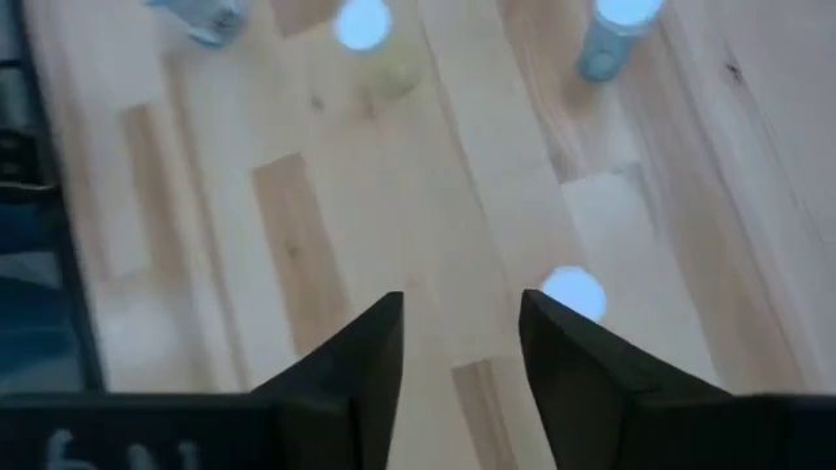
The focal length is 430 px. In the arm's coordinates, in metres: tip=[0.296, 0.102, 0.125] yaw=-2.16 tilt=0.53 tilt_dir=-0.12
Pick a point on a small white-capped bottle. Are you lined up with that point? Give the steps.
Small white-capped bottle: at (622, 21)
Spot straight below the gripper: (503, 295)
Gap right in the picture ≈ 0.055 m
Gap up in the picture ≈ 0.115 m
Picture right, in the arm's axes = (cos(yaw), sin(yaw)) = (cos(-2.16), sin(-2.16)) = (-0.556, -0.831)
Picture up, in the arm's axes = (-sin(yaw), cos(yaw)) = (0.831, -0.556)
Move = gap right * picture right + gap up * picture up = 0.055 * (-0.556, -0.831) + 0.115 * (0.831, -0.556) = (0.065, -0.110) m
Target = tip + move = (0.296, 0.102) + (0.065, -0.110) = (0.361, -0.008) m
Length of the move = sqrt(0.065^2 + (-0.110)^2) = 0.128 m
Lined up (within 0.02 m)? 0.128 >= 0.02, so no
